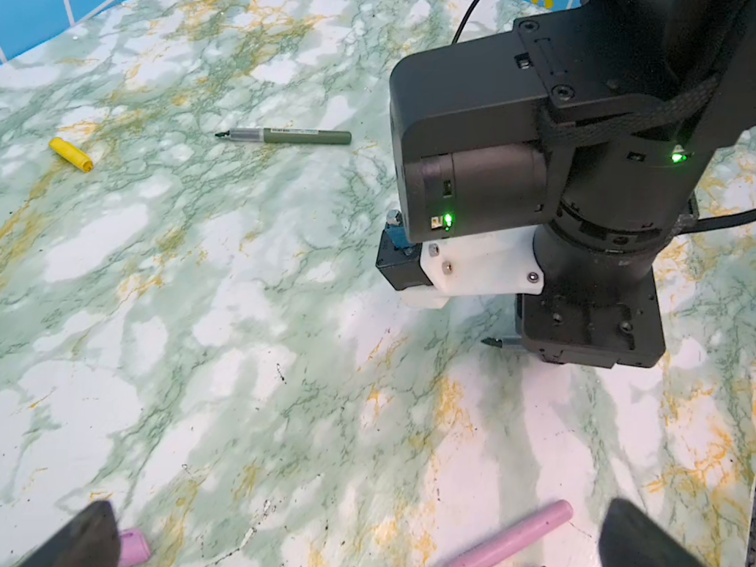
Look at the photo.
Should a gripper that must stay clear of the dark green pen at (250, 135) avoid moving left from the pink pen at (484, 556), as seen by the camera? yes
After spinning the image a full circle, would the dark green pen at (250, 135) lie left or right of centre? left
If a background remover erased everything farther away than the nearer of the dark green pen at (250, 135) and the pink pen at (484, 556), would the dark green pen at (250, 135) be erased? yes
